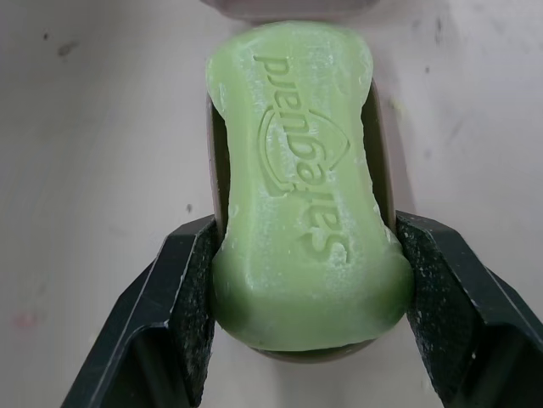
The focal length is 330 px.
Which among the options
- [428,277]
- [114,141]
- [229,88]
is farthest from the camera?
[114,141]

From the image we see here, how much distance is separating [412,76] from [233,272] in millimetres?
107

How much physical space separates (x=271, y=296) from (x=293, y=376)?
3.2 centimetres

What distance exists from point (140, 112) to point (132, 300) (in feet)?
0.270

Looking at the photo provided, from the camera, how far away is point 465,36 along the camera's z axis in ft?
0.448

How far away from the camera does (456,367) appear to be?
0.064 metres

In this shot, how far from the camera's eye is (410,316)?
8.3 centimetres

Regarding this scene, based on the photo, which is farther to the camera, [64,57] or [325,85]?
[64,57]

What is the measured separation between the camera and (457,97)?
128mm

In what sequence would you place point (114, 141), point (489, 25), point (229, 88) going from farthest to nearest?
point (489, 25)
point (114, 141)
point (229, 88)

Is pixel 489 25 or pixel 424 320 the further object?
pixel 489 25

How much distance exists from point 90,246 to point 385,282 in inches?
3.57

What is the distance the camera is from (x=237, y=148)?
8.9 centimetres

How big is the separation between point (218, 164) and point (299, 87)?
3.2 centimetres

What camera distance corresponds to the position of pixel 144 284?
65 mm

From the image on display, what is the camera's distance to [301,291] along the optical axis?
7.2 cm

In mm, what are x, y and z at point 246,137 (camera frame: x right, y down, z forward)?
(-7, -18, 88)

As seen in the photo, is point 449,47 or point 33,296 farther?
point 449,47

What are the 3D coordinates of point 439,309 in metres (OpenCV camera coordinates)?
(0.035, 0.022, 0.069)

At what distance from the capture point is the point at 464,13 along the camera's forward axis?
140 millimetres

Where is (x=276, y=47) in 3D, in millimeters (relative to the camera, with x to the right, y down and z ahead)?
(1, -46, 97)

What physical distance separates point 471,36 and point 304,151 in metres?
0.108

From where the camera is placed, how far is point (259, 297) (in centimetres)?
7.2
